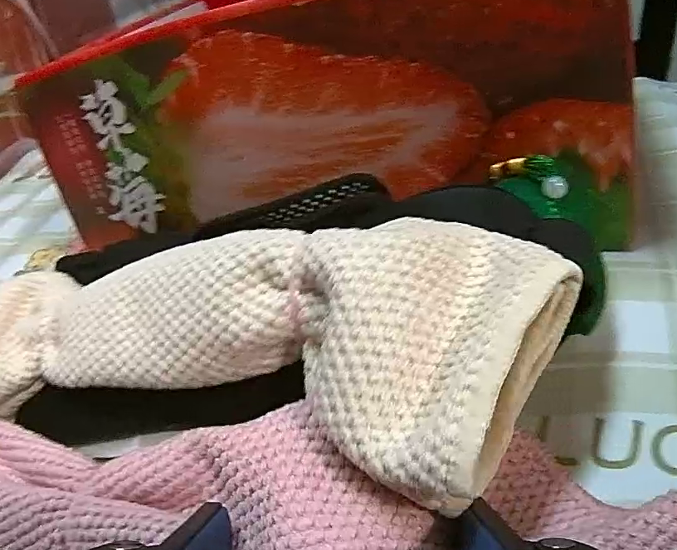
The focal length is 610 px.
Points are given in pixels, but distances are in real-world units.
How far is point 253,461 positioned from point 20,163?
2.246 ft

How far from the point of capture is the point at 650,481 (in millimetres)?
156

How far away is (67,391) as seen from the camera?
0.729 feet

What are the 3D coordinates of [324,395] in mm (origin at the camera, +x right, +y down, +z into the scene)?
(-3, 26, 134)

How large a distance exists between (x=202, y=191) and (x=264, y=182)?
0.035 meters

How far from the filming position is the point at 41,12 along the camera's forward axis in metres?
0.691

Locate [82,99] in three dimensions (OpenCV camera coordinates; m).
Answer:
(-0.131, -0.095, 0.295)

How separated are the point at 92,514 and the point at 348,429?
0.077 meters

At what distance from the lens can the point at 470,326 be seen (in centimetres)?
12.8

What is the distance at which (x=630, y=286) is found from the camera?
0.770 feet

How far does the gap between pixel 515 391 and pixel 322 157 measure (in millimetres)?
178

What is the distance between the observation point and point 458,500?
0.114 metres

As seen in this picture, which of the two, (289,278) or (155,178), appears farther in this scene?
(155,178)

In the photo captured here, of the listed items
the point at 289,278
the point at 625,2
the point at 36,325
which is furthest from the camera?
the point at 36,325

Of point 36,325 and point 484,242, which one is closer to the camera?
point 484,242

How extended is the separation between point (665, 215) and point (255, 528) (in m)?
0.245

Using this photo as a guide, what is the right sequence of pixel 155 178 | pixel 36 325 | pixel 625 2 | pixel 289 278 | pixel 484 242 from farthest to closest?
pixel 155 178 > pixel 36 325 > pixel 625 2 > pixel 289 278 > pixel 484 242

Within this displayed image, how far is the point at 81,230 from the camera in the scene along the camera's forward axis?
1.156 ft

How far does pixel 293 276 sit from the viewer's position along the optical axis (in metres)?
0.171

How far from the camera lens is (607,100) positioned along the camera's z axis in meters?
0.222

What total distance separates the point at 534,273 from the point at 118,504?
0.391ft

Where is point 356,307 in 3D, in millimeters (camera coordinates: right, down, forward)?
(4, 7, 136)

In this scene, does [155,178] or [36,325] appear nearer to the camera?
[36,325]
